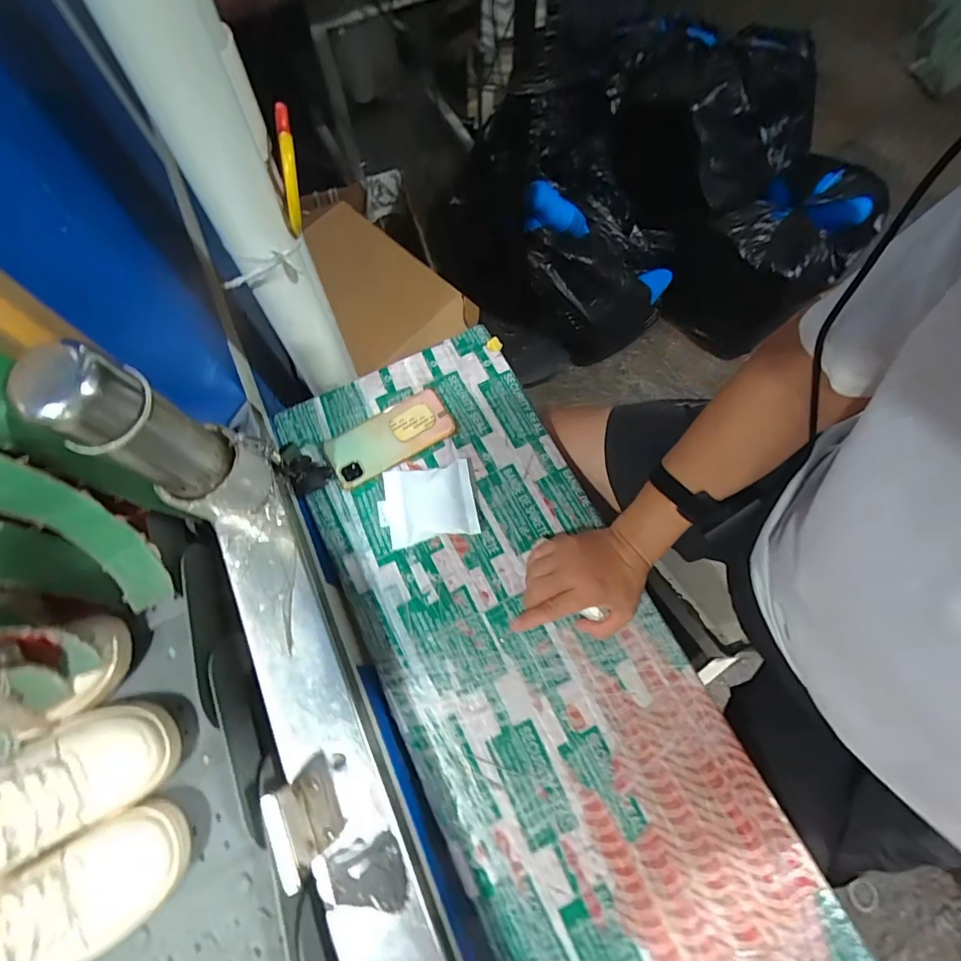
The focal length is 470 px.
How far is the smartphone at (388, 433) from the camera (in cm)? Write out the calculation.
Edges: (332, 469), (446, 408)
True size across the line of sight ~ 16.8 cm
Apparent size = sqrt((446 - 332)**2 + (469 - 408)**2) = 129 px
Distance = focal length * true size / apparent size = 470 * 16.8 / 129 = 61.2 cm
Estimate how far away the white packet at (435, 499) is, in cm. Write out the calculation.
Edges: (379, 513), (474, 495)
True size across the line of sight ~ 11.9 cm
Apparent size = sqrt((474 - 379)**2 + (513 - 495)**2) = 97 px
Distance = focal length * true size / apparent size = 470 * 11.9 / 97 = 57.7 cm
